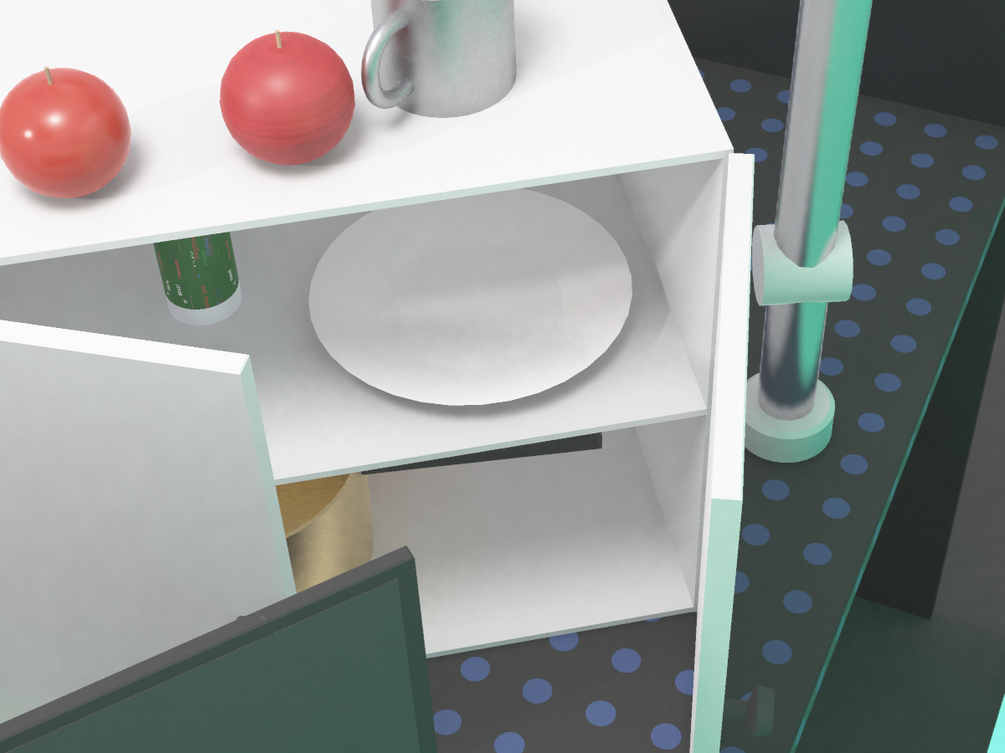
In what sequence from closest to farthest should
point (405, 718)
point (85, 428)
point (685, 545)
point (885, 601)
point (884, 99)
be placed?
point (405, 718), point (85, 428), point (685, 545), point (884, 99), point (885, 601)

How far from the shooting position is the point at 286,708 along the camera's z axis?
0.774 meters

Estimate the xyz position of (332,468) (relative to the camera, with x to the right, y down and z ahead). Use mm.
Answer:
(-105, 57, 1100)

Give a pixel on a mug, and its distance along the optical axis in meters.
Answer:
(440,55), 0.973 meters

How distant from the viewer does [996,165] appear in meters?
1.616

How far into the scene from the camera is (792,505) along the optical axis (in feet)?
4.409

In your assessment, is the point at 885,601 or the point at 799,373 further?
the point at 885,601

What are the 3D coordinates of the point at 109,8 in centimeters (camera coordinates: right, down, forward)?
(-24.3, -22.7, 109.3)

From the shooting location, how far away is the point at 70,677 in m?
1.114

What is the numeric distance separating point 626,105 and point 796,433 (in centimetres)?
42.6

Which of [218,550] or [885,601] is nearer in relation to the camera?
[218,550]

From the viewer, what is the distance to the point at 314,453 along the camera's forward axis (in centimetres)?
110.9

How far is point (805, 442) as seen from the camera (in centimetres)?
135.5

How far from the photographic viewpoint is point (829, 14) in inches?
42.45

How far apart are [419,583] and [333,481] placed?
11.9 cm

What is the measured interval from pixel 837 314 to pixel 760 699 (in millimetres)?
595

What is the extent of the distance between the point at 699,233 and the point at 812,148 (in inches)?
5.63

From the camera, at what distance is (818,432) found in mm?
1355
